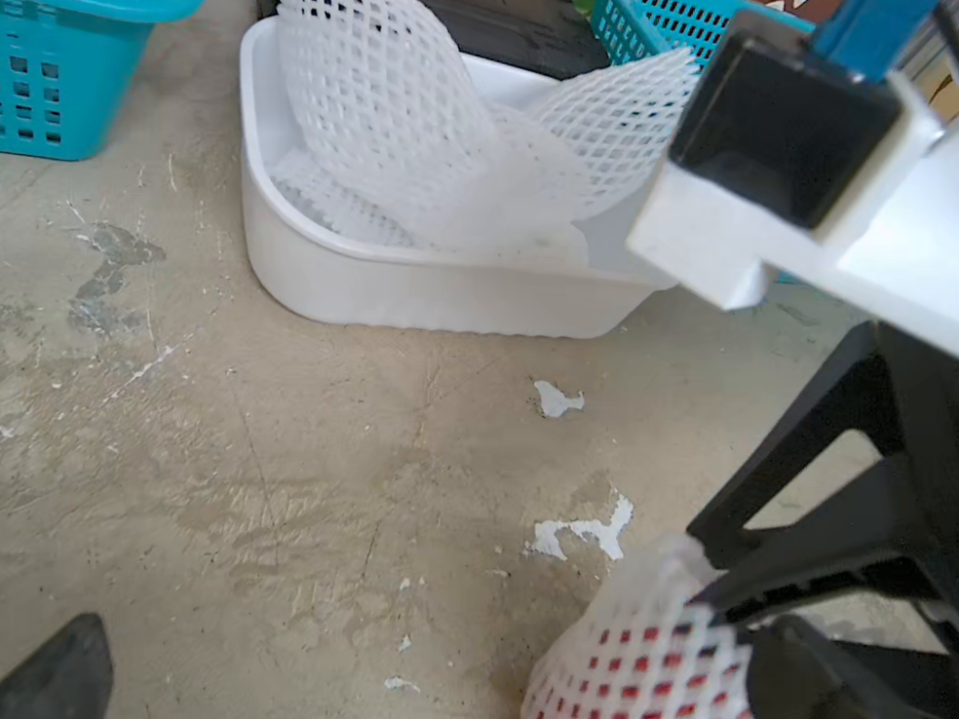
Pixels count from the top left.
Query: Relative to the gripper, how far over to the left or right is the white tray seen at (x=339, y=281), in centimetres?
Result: left: 4.1 cm
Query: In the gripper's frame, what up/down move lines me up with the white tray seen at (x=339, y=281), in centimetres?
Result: down: 3.7 cm
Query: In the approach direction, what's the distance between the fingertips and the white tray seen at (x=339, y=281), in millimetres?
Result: 187 mm
